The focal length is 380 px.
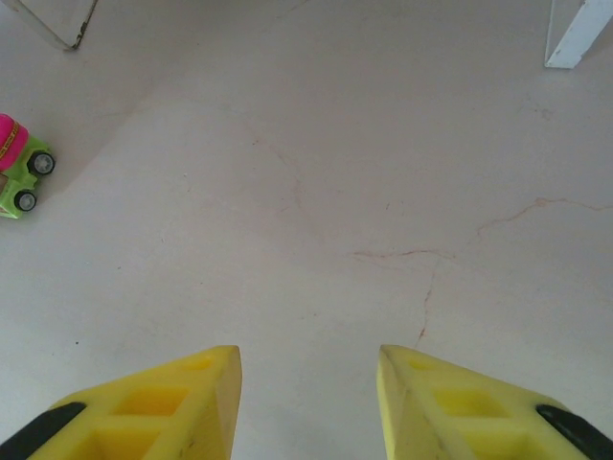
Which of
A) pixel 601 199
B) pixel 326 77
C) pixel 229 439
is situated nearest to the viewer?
pixel 229 439

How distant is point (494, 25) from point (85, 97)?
0.233m

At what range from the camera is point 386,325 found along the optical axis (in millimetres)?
161

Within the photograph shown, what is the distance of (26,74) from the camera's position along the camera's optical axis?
24.4 centimetres

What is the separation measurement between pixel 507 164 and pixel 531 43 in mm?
64

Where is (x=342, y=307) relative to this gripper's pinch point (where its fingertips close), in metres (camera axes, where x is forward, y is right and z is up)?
(0.073, 0.015, 0.000)

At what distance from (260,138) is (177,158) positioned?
1.85 inches

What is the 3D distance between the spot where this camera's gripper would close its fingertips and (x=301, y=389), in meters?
0.076

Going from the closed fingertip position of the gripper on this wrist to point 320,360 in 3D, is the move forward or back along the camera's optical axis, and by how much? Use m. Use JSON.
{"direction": "forward", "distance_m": 0.069}

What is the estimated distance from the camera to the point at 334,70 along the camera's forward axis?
7.76 inches

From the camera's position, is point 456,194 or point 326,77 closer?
point 456,194

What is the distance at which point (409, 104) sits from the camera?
0.184 meters

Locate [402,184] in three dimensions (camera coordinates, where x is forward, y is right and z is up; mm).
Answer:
(175, 45, 21)

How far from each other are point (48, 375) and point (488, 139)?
24.3 centimetres

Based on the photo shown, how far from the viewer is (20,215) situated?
0.208 metres

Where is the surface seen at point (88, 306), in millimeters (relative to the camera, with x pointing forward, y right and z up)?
(193, -112, -39)

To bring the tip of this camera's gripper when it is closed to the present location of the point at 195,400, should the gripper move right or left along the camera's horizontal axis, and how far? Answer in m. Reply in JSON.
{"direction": "left", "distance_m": 0.020}

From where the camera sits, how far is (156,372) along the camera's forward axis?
75 millimetres

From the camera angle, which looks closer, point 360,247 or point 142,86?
point 360,247

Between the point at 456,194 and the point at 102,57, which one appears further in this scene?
the point at 102,57

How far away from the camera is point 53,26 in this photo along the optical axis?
250 millimetres

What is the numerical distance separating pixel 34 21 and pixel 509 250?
0.919 ft

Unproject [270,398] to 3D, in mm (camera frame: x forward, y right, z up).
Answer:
(163, -15, -73)

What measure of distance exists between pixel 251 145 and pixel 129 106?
83 millimetres

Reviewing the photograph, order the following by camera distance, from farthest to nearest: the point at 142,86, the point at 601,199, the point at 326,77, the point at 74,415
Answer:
the point at 142,86, the point at 326,77, the point at 601,199, the point at 74,415

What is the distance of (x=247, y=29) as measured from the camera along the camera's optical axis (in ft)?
0.707

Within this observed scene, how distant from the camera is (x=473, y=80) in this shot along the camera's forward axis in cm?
18.0
